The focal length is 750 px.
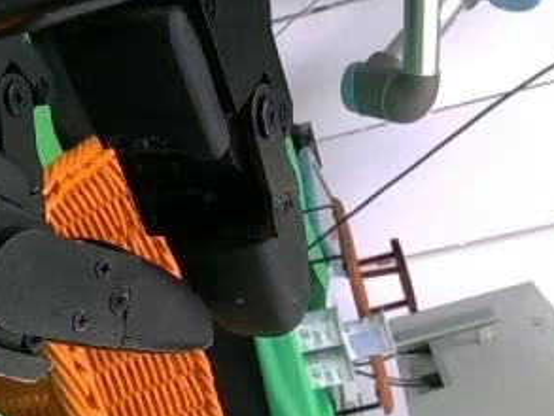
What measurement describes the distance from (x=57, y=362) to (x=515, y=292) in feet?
5.144

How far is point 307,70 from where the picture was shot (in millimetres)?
2100

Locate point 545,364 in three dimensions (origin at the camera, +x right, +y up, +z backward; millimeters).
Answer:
(497, -289, -1453)

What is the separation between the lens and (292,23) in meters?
2.051

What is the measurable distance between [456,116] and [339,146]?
1.109 feet

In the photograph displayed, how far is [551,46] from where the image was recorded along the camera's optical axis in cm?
208.2

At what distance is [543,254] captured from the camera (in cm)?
226.3

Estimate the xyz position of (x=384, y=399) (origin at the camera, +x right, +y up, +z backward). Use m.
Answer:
(0.155, -0.281, -1.126)

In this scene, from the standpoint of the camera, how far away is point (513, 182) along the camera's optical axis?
7.176 ft

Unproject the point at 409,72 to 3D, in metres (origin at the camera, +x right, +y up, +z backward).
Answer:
(0.268, 0.279, -1.540)

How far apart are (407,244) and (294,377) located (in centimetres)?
134.1

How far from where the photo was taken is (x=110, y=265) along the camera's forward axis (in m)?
0.143

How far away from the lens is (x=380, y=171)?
7.190 ft

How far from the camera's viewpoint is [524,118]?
2.127 meters

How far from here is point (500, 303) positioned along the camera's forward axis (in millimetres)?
1689

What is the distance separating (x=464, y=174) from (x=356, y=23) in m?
0.536
